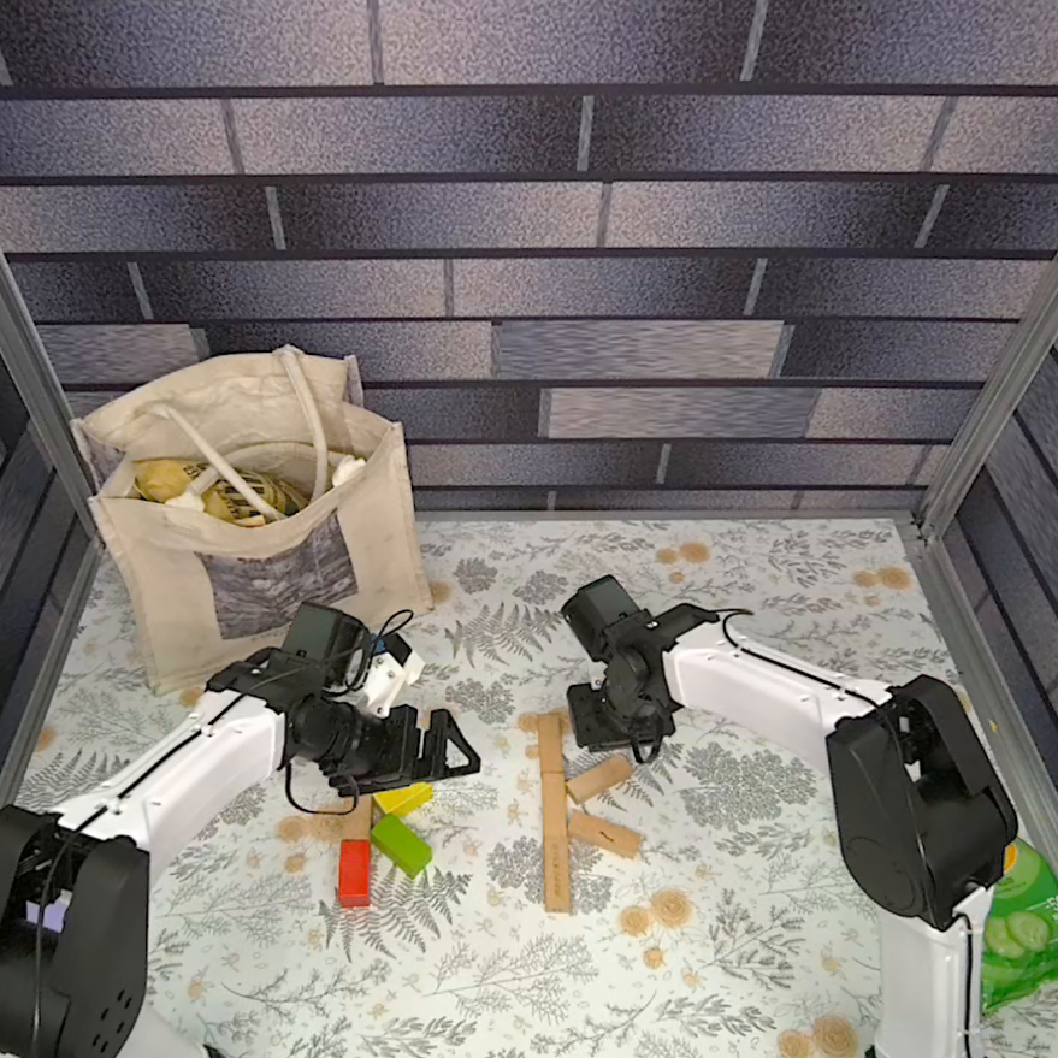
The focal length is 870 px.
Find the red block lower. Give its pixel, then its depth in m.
(355, 882), 0.885 m
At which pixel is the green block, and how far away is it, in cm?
(396, 839), 92.0 cm
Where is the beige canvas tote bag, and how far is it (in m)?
(240, 498), 0.915 m
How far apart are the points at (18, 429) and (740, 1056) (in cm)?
106.2
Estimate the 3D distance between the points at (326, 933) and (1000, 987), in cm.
61.8
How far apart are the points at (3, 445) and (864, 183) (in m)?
1.009
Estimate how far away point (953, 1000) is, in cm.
59.7
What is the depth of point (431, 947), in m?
0.866
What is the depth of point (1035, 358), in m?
1.045
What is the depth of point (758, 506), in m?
1.278
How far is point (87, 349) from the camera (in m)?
1.065
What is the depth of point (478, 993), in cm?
83.6
